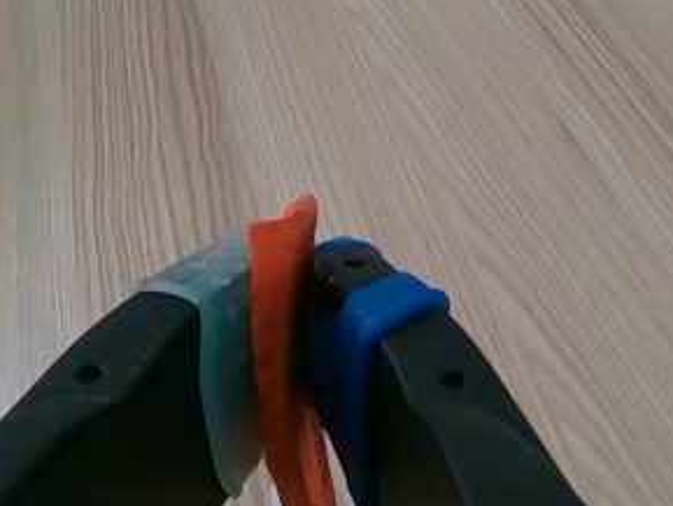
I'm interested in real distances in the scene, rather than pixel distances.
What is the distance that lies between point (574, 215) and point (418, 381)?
0.293 m

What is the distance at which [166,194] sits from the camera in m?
0.422

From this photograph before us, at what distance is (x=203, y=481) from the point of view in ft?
0.337

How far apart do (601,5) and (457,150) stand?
12.5cm

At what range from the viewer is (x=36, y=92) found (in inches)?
19.68

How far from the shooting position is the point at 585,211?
36.5 centimetres

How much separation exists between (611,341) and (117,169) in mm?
246

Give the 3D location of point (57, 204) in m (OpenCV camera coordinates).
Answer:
(-0.130, -0.023, 0.433)

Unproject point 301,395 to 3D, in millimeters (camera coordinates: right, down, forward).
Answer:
(-4, 17, 113)

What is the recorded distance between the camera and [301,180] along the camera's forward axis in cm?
40.9

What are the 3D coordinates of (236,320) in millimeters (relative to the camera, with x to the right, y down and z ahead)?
(-11, 8, 105)

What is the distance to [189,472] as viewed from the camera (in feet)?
0.325

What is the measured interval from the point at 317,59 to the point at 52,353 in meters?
0.200

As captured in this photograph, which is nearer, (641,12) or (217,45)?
(641,12)

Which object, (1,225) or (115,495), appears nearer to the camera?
(115,495)

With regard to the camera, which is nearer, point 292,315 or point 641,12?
point 292,315

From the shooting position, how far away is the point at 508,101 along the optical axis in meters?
0.420

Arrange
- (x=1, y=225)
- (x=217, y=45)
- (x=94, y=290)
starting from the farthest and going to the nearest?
1. (x=217, y=45)
2. (x=1, y=225)
3. (x=94, y=290)

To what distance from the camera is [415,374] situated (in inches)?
3.48

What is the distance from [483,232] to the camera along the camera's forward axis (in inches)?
14.54

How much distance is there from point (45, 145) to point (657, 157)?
0.967ft

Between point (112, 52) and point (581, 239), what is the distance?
28.9cm

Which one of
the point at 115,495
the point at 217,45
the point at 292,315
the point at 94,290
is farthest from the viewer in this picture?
the point at 217,45
